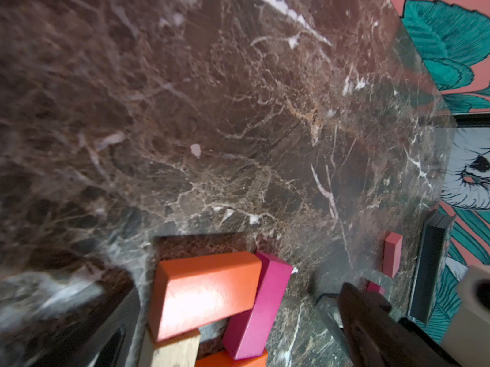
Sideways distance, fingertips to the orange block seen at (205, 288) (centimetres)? I need to move sideways to line up with the orange block seen at (205, 288), and the move is 1.6 cm to the left.
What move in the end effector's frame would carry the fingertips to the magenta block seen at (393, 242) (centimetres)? In the end effector's own frame, reaching the magenta block seen at (393, 242) takes a move of 24.1 cm to the right, 13.7 cm down and 17.7 cm forward.
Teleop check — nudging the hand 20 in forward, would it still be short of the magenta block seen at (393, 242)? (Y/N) N
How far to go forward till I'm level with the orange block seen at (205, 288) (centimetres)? In the pointing direction, the distance still to close between the jaws and the orange block seen at (205, 288) is 0.7 cm.
